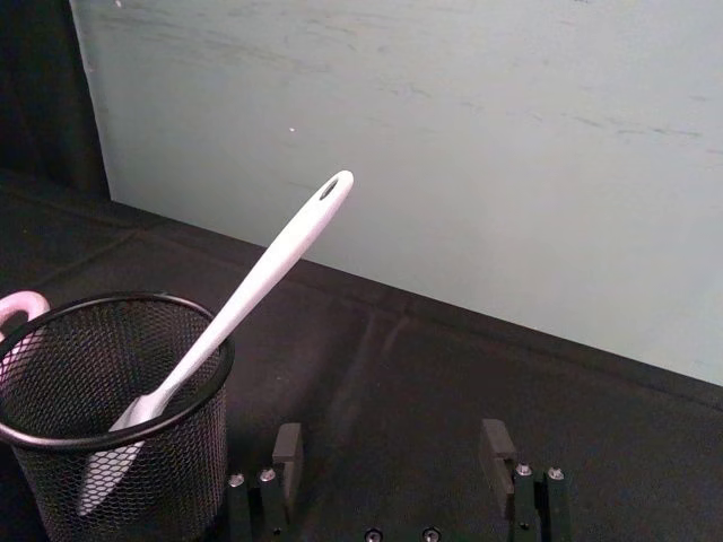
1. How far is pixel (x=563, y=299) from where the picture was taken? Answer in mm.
716mm
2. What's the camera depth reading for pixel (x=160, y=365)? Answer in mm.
232mm
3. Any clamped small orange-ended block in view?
No
